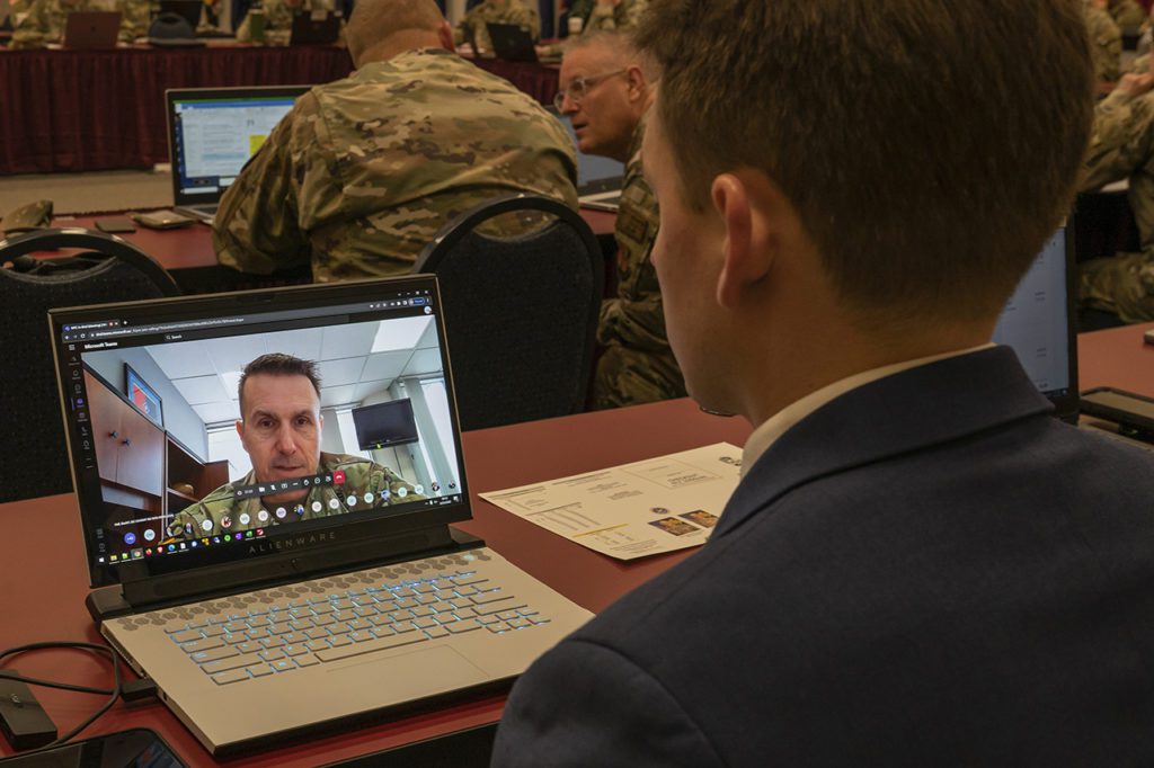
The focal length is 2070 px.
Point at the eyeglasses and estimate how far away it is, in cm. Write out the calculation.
Pixel: (582, 88)
Edge pixels: (553, 103), (627, 69)
Apparent size = sqrt((627 - 553)^2 + (103 - 69)^2) = 81 px
True size ≈ 13.5 cm
Depth = focal length * true size / apparent size = 2070 * 13.5 / 81 = 345.0 cm
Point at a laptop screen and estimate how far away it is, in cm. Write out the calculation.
Pixel: (283, 436)
Edge pixels: (72, 446), (452, 398)
Apparent size = sqrt((452 - 72)^2 + (446 - 398)^2) = 383 px
True size ≈ 31.2 cm
Depth = focal length * true size / apparent size = 2070 * 31.2 / 383 = 168.6 cm
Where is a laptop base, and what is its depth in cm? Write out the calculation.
Pixel: (140, 595)
Edge pixels: (85, 606), (482, 539)
Apparent size = sqrt((482 - 85)^2 + (606 - 539)^2) = 403 px
True size ≈ 31.9 cm
Depth = focal length * true size / apparent size = 2070 * 31.9 / 403 = 163.9 cm
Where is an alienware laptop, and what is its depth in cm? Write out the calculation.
Pixel: (290, 534)
Edge pixels: (100, 307), (455, 695)
Apparent size = sqrt((455 - 100)^2 + (695 - 307)^2) = 526 px
True size ≈ 42.1 cm
Depth = focal length * true size / apparent size = 2070 * 42.1 / 526 = 165.7 cm
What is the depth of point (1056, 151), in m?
1.169
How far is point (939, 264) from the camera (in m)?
1.168
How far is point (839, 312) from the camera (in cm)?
118.1
